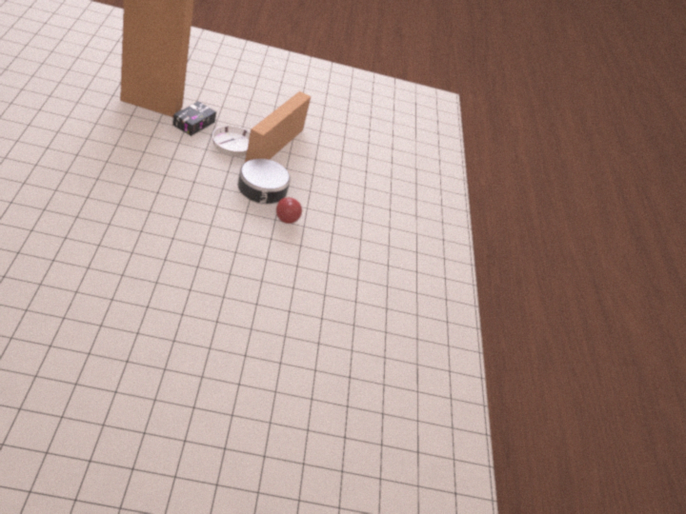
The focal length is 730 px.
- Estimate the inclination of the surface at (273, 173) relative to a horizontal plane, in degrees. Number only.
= 0
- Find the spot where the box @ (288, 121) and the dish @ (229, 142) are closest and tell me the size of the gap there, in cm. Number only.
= 0.7
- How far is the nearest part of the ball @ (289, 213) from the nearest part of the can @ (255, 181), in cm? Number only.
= 1.9
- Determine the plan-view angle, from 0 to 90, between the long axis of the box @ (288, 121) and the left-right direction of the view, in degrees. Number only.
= 64
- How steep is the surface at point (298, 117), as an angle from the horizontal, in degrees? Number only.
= 90
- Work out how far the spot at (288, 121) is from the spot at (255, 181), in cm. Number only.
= 16.1
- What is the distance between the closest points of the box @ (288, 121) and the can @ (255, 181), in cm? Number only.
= 0.5
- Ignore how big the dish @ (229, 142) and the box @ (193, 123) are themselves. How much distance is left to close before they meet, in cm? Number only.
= 2.6
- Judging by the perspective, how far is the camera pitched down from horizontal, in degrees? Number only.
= 42
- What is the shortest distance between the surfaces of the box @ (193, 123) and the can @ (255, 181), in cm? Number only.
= 13.3
